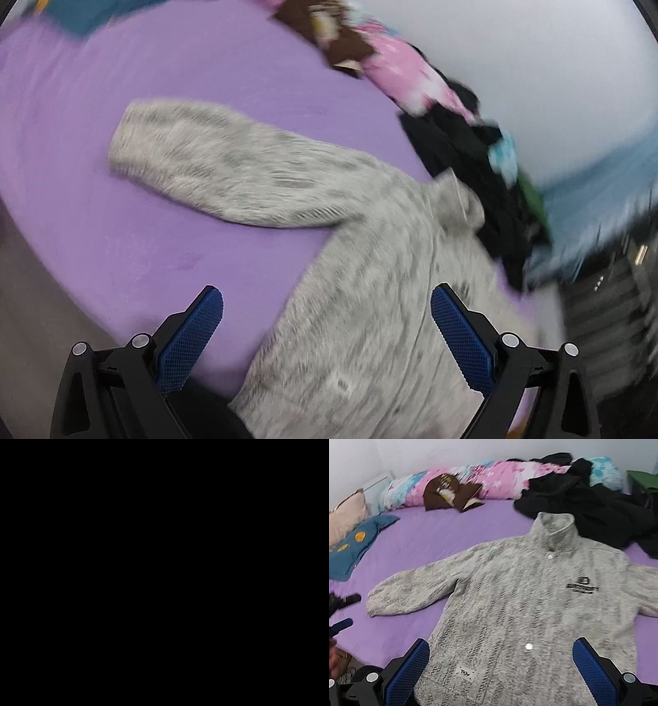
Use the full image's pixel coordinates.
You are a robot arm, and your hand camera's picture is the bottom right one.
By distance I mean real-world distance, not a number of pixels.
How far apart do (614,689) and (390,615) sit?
2.132 ft

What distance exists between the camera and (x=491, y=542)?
69.5 centimetres

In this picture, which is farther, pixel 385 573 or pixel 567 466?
pixel 567 466

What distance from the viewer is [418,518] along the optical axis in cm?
108.3

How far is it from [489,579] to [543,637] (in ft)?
0.796

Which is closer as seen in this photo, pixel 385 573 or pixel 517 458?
pixel 385 573

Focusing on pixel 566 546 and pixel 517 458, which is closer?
pixel 566 546

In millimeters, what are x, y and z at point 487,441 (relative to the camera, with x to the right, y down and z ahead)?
(-58, -1051, 1140)

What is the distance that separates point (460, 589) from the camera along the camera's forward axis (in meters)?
0.528

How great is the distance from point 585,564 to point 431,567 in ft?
1.808

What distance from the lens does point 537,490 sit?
89.1 centimetres

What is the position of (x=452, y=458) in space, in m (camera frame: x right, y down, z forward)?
(-0.368, -1.000, 1.300)

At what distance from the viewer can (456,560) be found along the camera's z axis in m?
0.662

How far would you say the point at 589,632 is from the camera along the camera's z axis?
36.3cm

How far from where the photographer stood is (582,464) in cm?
82.8

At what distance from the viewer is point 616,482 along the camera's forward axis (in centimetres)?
75.9

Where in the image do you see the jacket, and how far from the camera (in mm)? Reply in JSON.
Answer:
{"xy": [533, 615], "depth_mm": 429}

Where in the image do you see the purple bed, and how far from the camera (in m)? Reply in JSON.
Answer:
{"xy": [423, 533], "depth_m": 0.909}

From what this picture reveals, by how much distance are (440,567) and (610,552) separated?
61.0 cm
